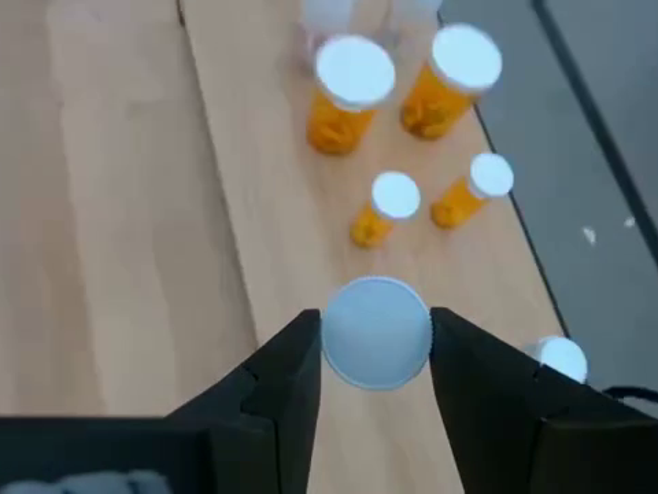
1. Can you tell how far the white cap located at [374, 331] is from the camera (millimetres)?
Close to 103 millimetres.
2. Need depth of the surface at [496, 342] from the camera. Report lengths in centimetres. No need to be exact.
Roughly 8 centimetres from the viewpoint.
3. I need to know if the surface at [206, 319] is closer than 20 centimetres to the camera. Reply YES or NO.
NO.
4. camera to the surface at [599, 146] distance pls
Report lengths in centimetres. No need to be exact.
Somewhere near 152 centimetres.
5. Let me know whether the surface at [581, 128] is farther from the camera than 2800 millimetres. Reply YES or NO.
NO.
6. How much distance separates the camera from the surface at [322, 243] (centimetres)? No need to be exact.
Approximately 28 centimetres.
